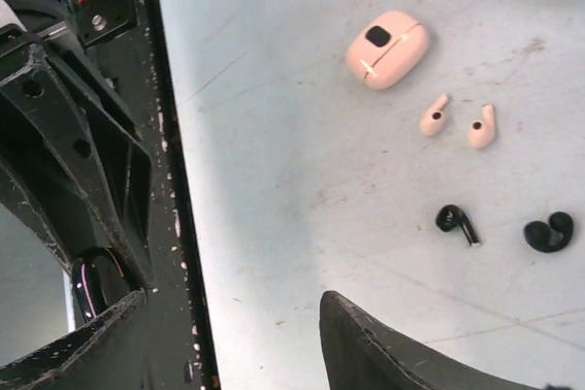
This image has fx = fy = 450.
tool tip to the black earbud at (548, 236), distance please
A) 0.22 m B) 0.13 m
A
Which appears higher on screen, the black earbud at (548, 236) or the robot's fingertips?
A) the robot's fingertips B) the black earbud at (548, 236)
B
